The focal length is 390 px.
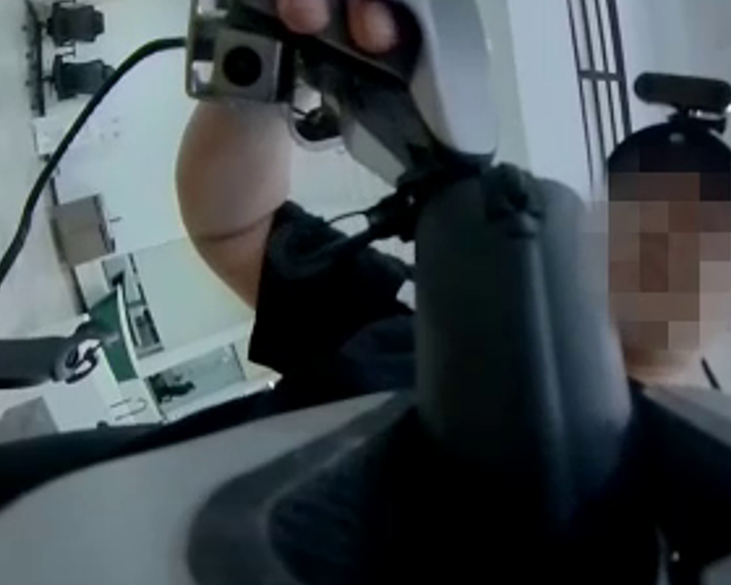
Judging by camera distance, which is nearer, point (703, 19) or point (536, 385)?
point (536, 385)

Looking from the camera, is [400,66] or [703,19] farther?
[703,19]

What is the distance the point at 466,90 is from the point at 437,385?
83 millimetres

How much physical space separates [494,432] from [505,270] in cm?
3.8

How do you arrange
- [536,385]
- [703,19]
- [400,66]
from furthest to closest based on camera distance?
[703,19]
[400,66]
[536,385]

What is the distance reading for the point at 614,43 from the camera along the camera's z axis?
5.795 feet

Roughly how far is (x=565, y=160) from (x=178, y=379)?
500.6cm

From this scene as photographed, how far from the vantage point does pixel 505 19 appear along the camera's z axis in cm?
125.5

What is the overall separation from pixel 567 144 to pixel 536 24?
0.598 meters

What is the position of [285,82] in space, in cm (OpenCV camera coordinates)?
(-3.8, -8.5, 15.8)

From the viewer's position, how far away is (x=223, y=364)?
17.026 ft

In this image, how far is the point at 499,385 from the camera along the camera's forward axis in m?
0.089

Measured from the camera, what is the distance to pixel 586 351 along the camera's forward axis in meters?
0.086

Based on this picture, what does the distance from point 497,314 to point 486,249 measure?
17 mm

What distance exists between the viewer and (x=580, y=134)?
5.380 feet

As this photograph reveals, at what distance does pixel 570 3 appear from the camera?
4.894 feet

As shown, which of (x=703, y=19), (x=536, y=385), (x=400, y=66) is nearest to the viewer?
(x=536, y=385)

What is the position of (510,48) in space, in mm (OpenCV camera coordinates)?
(521, -969, 1290)

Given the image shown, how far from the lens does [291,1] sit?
10.6cm

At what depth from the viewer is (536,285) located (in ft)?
0.293

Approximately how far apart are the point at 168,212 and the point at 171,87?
4.838 feet

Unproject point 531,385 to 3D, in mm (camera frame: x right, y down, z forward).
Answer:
(36, 23, 86)
